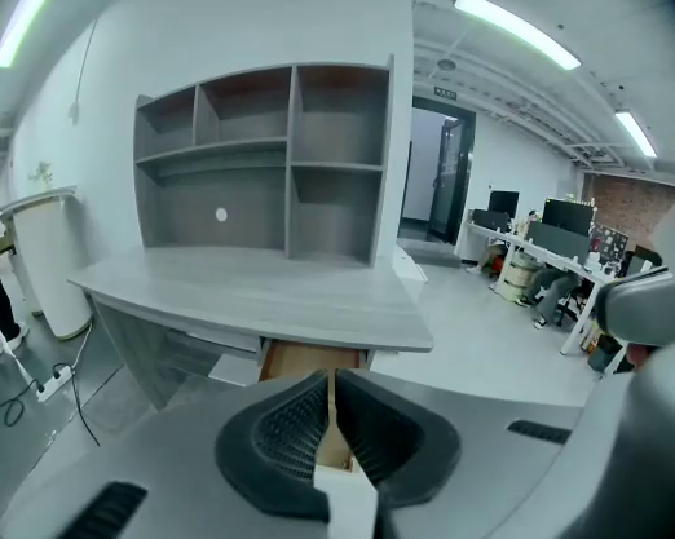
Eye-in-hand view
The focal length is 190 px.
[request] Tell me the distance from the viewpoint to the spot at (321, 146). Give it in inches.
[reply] Approximately 22 inches.
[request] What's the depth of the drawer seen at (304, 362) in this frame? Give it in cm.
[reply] Approximately 38 centimetres.
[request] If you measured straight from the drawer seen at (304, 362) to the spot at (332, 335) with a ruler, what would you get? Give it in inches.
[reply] Approximately 6 inches.
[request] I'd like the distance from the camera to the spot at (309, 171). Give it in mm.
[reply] Approximately 565 millimetres.
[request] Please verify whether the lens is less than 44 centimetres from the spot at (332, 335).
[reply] Yes.
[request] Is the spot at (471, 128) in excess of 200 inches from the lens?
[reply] No.
